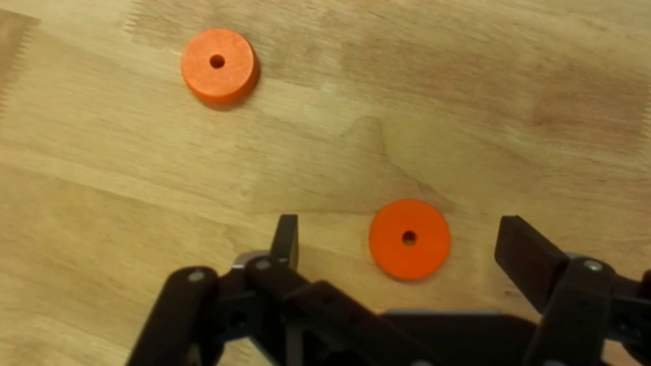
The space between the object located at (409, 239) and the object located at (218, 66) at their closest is 8.6 cm.
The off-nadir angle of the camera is 7 degrees.
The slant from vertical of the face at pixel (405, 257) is 86 degrees.
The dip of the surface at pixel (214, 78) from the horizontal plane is 2 degrees.
